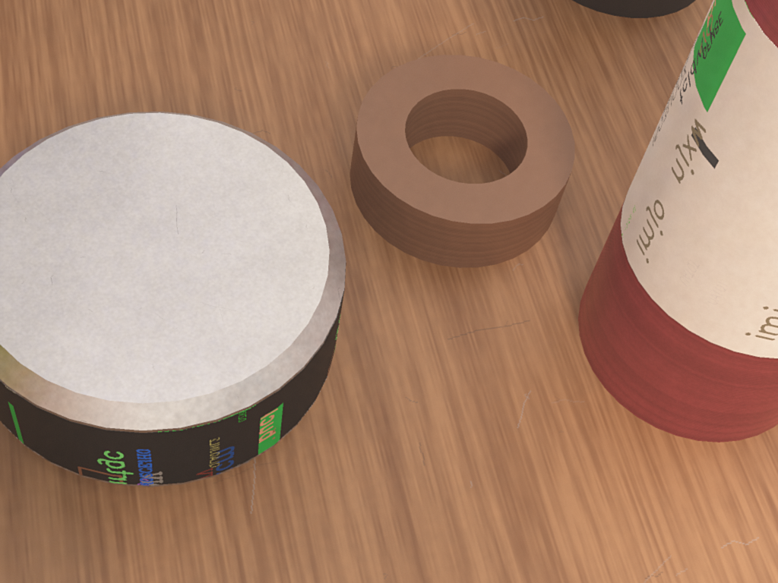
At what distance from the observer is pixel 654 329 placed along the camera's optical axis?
0.274 meters

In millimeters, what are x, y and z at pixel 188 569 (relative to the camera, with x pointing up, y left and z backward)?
(-60, 43, -265)

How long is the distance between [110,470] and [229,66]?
132 mm

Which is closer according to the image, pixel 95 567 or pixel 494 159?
pixel 95 567

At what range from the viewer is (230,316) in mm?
260

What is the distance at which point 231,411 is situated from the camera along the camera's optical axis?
0.252 metres

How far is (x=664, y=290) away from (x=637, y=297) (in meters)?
0.011

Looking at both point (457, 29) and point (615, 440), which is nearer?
point (615, 440)

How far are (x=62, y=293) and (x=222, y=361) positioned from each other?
0.037 meters

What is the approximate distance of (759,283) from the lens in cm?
24.5

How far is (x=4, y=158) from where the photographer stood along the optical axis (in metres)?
0.320

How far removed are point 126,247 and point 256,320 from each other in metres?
0.033

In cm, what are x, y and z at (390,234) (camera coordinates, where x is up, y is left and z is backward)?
(1.5, 0.0, -31.6)

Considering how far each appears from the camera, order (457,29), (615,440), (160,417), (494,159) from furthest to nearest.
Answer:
(457,29)
(494,159)
(615,440)
(160,417)

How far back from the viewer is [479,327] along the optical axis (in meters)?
0.308

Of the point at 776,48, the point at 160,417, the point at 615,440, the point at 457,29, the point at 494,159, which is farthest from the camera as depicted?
the point at 457,29

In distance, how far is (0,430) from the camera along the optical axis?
0.277 meters

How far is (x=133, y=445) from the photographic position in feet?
0.830

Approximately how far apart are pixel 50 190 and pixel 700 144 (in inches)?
5.48

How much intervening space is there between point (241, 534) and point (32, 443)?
1.95 inches

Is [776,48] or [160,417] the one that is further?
[160,417]

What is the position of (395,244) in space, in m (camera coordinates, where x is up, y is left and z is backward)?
(0.012, -0.002, -0.318)

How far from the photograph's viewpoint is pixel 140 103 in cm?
33.5
